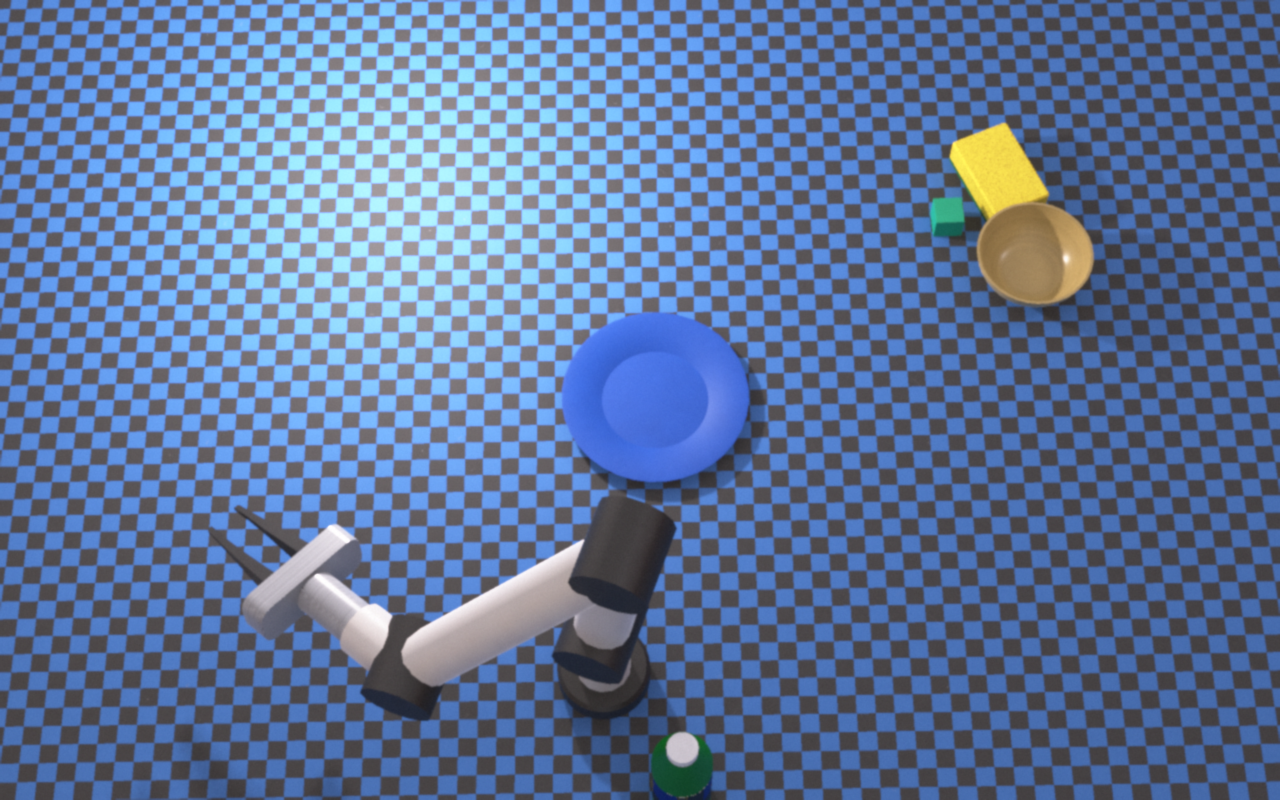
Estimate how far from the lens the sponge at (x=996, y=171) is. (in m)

~2.40m

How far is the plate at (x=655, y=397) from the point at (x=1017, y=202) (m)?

~0.47m

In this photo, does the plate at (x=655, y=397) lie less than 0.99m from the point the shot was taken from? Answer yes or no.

no

